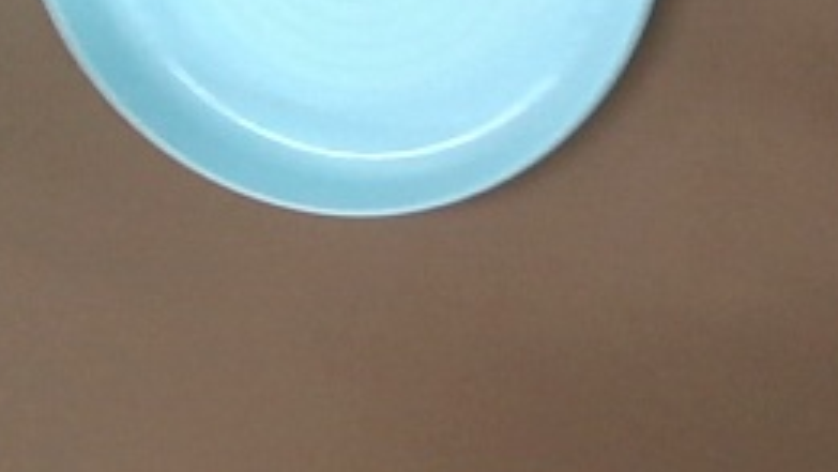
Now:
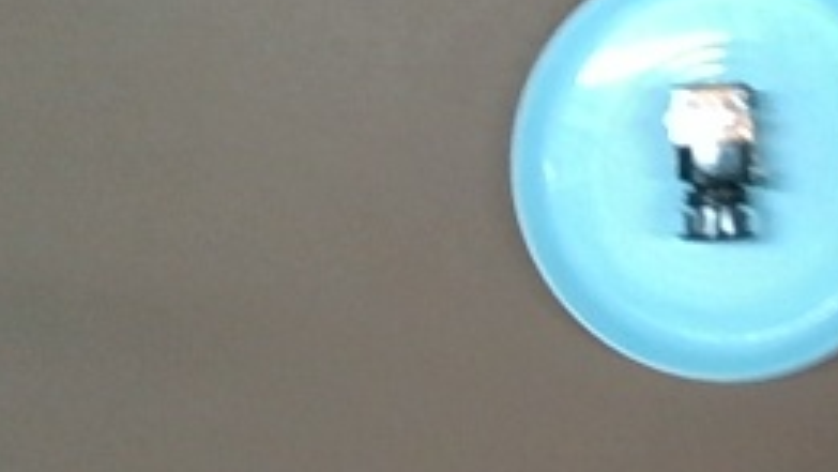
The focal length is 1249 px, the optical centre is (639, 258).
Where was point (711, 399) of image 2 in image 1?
[311, 230]
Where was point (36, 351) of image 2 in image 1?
out of view
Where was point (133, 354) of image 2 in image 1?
out of view
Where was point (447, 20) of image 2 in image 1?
out of view
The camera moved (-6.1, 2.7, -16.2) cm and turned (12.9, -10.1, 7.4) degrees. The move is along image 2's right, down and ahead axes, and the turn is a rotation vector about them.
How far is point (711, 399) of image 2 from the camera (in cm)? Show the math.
Same point in image 1: (311, 230)
Lens distortion: small
With the camera's turn undone = (311, 230) rotated by (-12.9, 10.1, -7.4) degrees = (551, 540)
Parallax in x = 551 − 711 = -160 px
Pixels from centre = 551 − 639 = -88 px
Depth = (focal length × move right − pixels from centre × move ahead) / parallax = (1249 × (-6.1) − (-88) × (-16.2)) / (-160) = (-7618.9 − 1425.6) / (-160) = -9044.5 / (-160) = 56.5 cm
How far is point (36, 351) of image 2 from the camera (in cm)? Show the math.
Same point in image 1: out of view, so can't triangulate
Depth ≈ 61.8 cm
